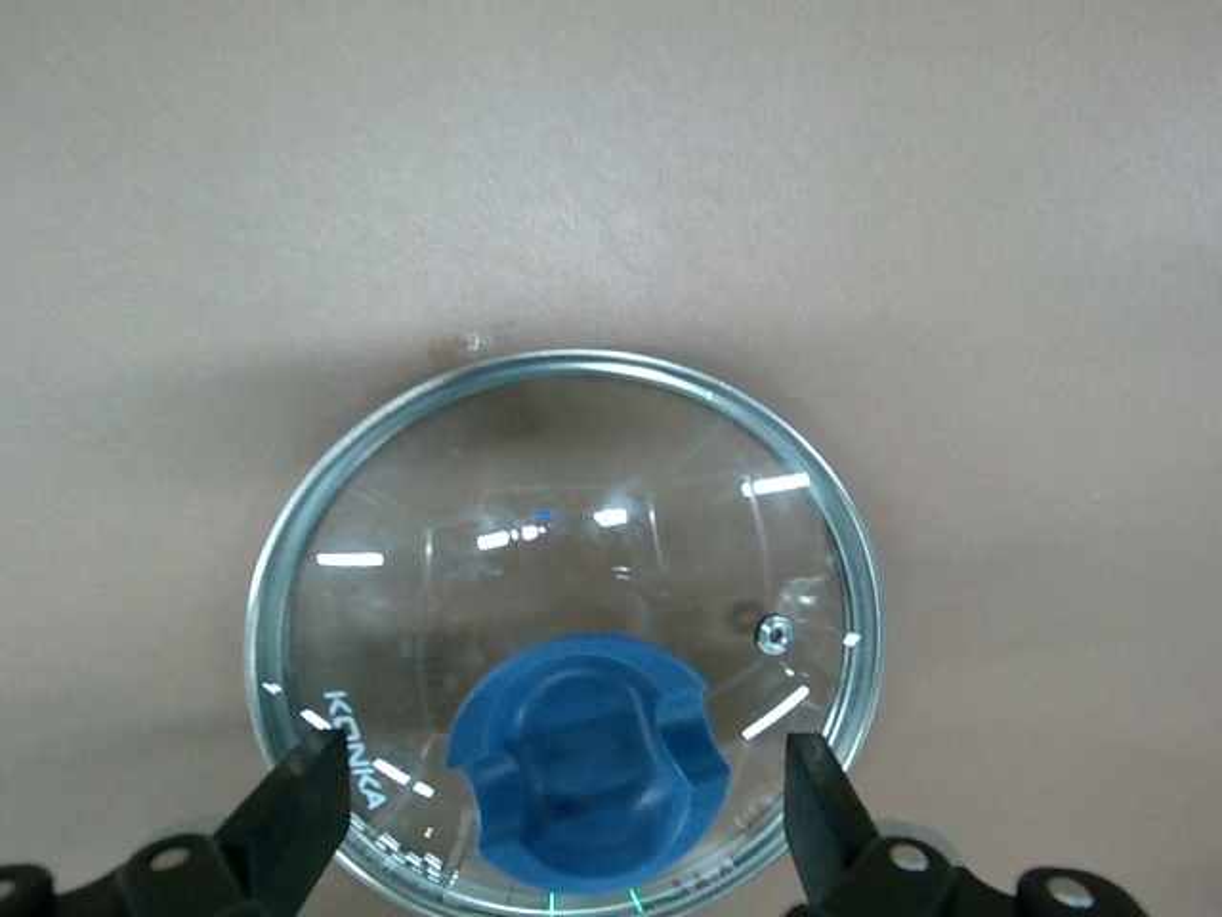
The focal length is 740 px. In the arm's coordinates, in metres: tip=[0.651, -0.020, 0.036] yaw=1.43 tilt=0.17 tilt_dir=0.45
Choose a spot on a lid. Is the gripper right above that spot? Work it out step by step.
Lid: pixel (571, 572)
Where the gripper would land: (570, 746)
Gap right in the picture: about 0.003 m
Gap up in the picture: about 0.025 m
Picture right, in the arm's axes = (cos(yaw), sin(yaw)) = (cos(1.43), sin(1.43)) = (0.140, 0.990)
Picture up, in the arm's axes = (-sin(yaw), cos(yaw)) = (-0.990, 0.140)
Move = gap right * picture right + gap up * picture up = 0.003 * (0.140, 0.990) + 0.025 * (-0.990, 0.140) = (-0.024, 0.006) m
Target = tip + move = (0.651, -0.020) + (-0.024, 0.006) = (0.627, -0.014) m
Distance to move = sqrt((-0.024)^2 + 0.006^2) = 0.025 m
Lined up (within 0.02 m)? 0.025 >= 0.02, so no
